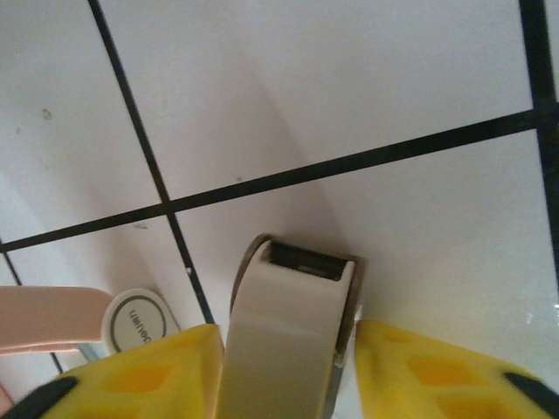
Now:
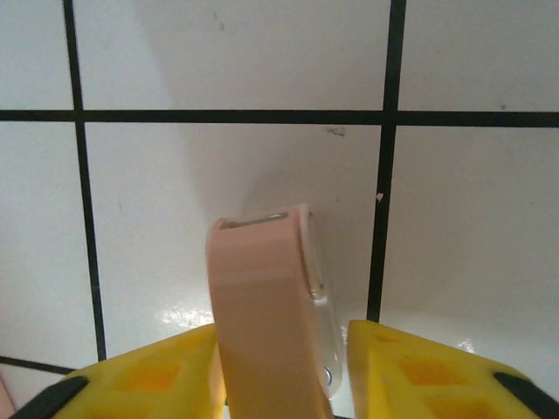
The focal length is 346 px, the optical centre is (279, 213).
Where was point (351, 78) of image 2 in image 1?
[133, 184]
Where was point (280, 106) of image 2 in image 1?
[101, 215]
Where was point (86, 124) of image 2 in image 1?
[8, 253]
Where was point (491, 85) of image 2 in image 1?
[222, 164]
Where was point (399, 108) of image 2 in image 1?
[171, 198]
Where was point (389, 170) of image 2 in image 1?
[185, 248]
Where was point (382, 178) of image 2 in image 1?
[184, 256]
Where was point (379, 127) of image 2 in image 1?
[165, 216]
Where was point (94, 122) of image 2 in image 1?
[11, 251]
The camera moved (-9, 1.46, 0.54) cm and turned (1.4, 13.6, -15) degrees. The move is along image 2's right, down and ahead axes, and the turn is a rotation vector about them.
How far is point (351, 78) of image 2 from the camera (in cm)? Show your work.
Same point in image 1: (133, 184)
Lens distortion: small
Without the rotation = (133, 184) rotated by (-1.4, -13.6, 15) degrees = (39, 135)
Parallax in x = 39 - 351 = -312 px
Pixels from centre = 39 - 279 = -240 px
Depth = (focal length * move right - pixels from centre * move ahead) / parallax = (346 * (-9) - (-240) * 0.54) / (-312) = (-3114 - (-129.6)) / (-312) = -2984.4 / (-312) = 9.6 cm
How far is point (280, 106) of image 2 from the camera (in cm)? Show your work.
Same point in image 1: (101, 215)
Lens distortion: small
Without the rotation = (101, 215) rotated by (-1.4, -13.6, 15) degrees = (-13, 158)
Parallax in x = -13 - 280 = -293 px
Pixels from centre = -13 - 279 = -292 px
Depth = (focal length * move right - pixels from centre * move ahead) / parallax = (346 * (-9) - (-292) * 0.54) / (-293) = (-3114 - (-157.68)) / (-293) = -2956.32 / (-293) = 10.1 cm
